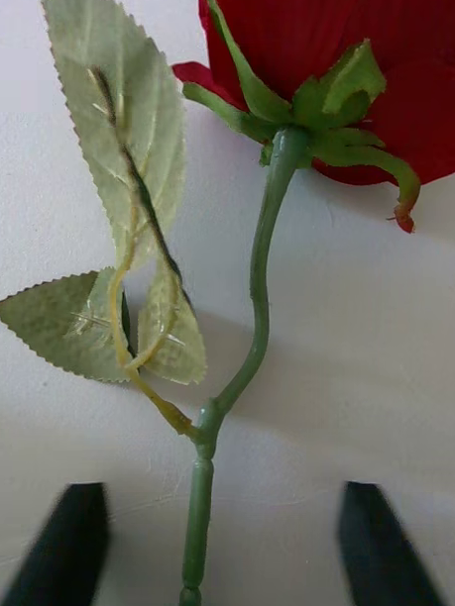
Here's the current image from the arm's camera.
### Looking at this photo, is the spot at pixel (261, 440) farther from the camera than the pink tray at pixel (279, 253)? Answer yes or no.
This photo doesn't show any pink tray.

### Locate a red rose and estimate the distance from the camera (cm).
(325, 73), 9 cm

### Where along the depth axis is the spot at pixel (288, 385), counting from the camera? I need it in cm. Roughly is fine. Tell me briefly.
Looks like 12 cm.

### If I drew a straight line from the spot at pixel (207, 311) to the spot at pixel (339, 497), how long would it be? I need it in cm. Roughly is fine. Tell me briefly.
About 7 cm, straight-line.

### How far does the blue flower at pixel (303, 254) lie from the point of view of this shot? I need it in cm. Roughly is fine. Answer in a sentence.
This photo doesn't show any blue flower.

